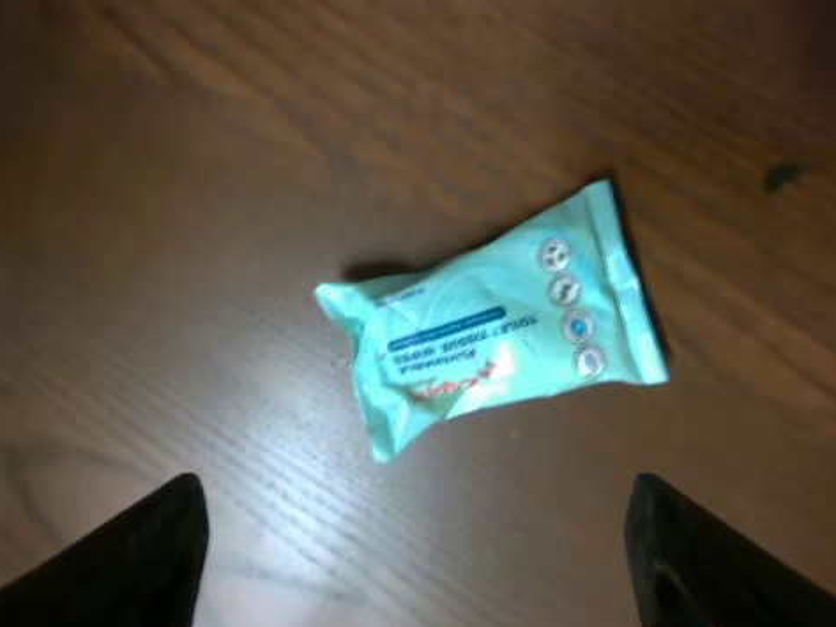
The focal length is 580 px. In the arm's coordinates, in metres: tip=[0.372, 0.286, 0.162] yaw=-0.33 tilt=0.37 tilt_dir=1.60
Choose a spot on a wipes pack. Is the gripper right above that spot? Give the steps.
Wipes pack: pixel (508, 327)
Going straight down, the gripper lands at: (460, 371)
Gap right in the image ≈ 0.020 m
Gap up in the image ≈ 0.019 m
Image right, in the arm's axes = (cos(yaw), sin(yaw)) = (cos(-0.33), sin(-0.33)) = (0.946, -0.324)
Image up, in the arm's axes = (-sin(yaw), cos(yaw)) = (0.324, 0.946)
Move = gap right × image right + gap up × image up = 0.020 × (0.946, -0.324) + 0.019 × (0.324, 0.946) = (0.025, 0.011) m
New position = tip + move = (0.372, 0.286) + (0.025, 0.011) = (0.397, 0.297) m
Distance to move = √(0.025² + 0.011²) = 0.027 m
Lined up (within 0.02 m)? 0.027 ≥ 0.02, so no
